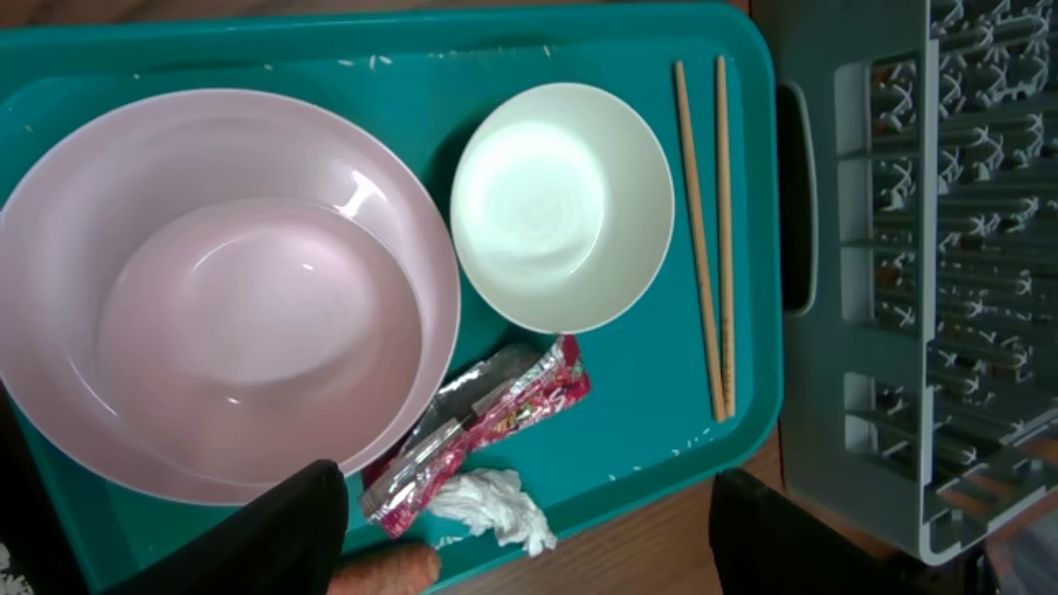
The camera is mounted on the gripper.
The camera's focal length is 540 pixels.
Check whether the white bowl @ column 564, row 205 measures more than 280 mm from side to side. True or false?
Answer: false
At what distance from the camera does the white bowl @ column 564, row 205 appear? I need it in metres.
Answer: 0.306 m
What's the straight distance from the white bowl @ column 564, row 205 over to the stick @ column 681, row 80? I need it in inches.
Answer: 4.1 in
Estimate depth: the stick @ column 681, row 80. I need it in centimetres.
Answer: 31.7 cm
